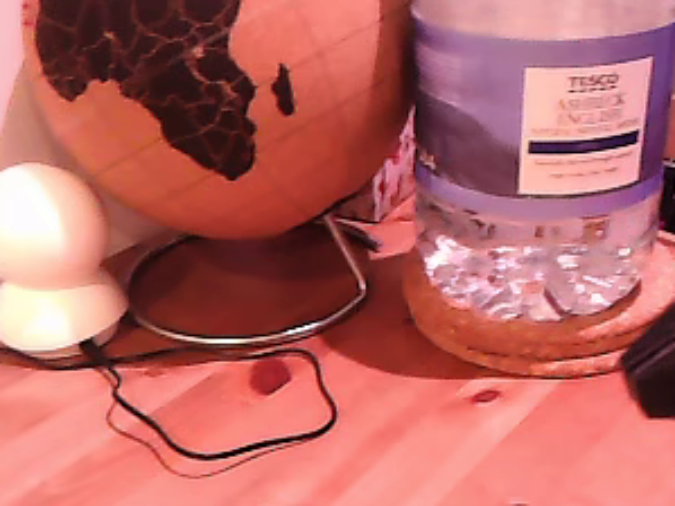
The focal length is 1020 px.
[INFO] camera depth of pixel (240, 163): 24.3 inches.
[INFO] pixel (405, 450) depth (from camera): 22.4 inches.
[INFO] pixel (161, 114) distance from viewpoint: 23.8 inches.
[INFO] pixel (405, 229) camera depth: 33.1 inches.
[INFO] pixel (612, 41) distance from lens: 21.6 inches.
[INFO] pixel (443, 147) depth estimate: 24.2 inches.
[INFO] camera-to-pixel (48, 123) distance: 26.2 inches.
